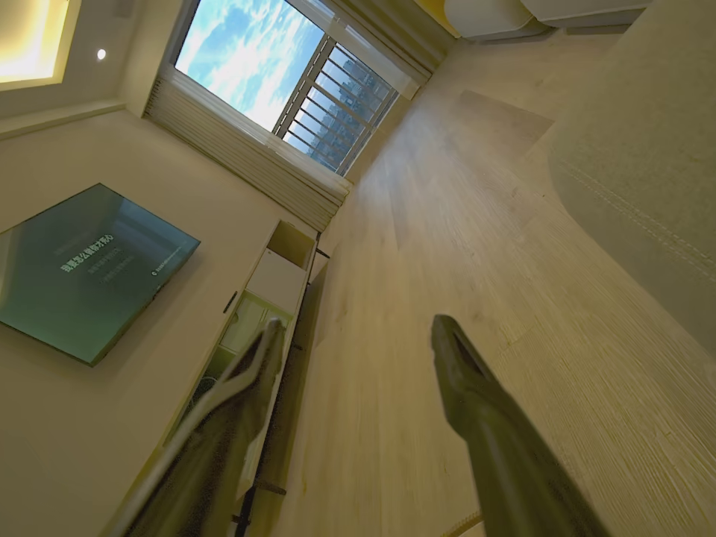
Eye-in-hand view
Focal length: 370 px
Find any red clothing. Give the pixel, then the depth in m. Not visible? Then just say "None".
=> None
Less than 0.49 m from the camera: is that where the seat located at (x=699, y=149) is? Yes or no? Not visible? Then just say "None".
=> Yes
